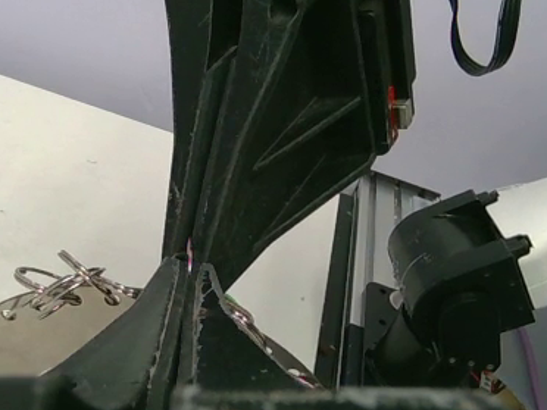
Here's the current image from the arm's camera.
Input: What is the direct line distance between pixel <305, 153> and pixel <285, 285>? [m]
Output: 0.331 m
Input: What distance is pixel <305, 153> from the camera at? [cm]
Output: 18.0 cm
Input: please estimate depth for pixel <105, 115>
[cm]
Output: 63.8 cm
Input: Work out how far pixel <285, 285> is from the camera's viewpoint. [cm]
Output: 50.0 cm
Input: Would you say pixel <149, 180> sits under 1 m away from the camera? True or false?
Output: true
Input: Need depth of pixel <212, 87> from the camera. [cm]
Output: 16.3 cm
